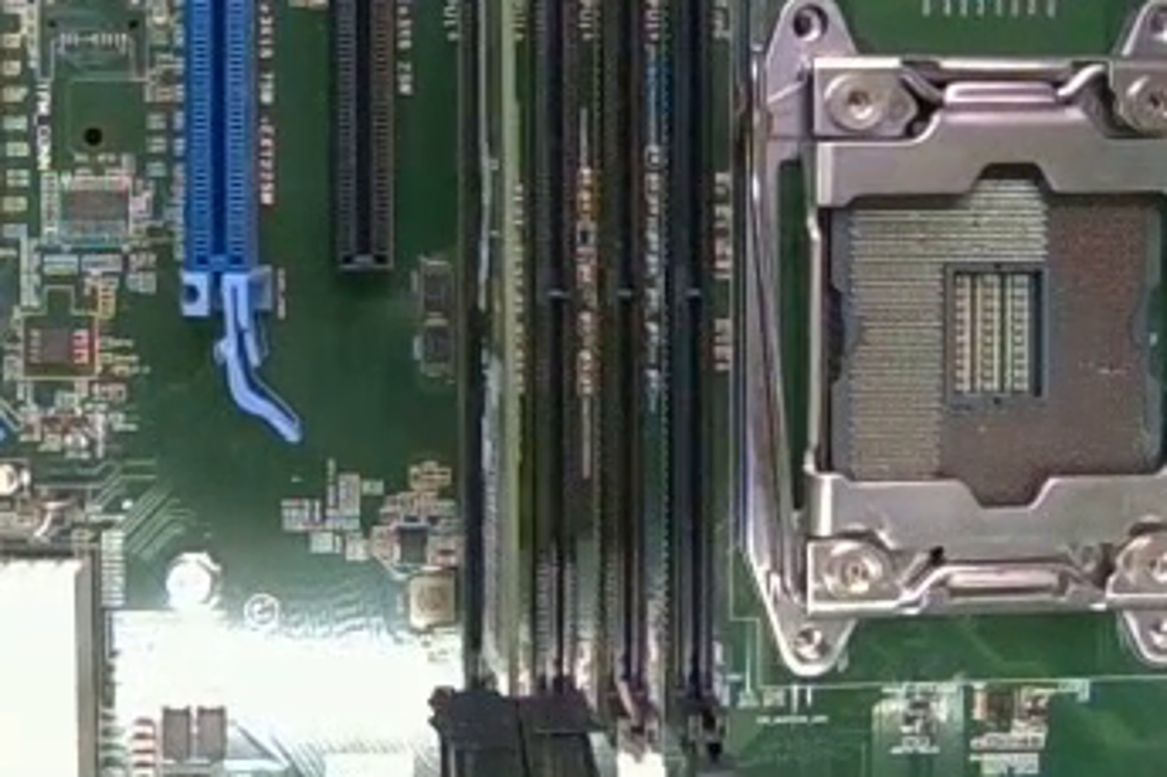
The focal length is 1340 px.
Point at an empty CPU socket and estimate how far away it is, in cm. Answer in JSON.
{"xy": [995, 313], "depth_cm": 20.2}
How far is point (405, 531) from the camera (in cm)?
20.1
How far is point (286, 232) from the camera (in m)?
0.200
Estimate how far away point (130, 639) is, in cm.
19.9
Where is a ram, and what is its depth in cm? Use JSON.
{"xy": [496, 229], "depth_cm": 20.0}
